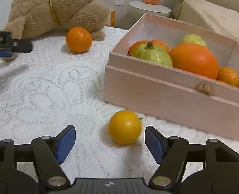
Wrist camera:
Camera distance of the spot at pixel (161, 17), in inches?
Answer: That's 12.1 in.
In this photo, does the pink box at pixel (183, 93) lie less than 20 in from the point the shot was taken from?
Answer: Yes.
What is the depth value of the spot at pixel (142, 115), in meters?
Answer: Its depth is about 0.206 m.
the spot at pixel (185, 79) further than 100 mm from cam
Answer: Yes.
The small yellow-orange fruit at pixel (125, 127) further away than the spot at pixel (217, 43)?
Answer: No.
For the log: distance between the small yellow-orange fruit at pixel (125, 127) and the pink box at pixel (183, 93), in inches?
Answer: It's about 2.7 in.
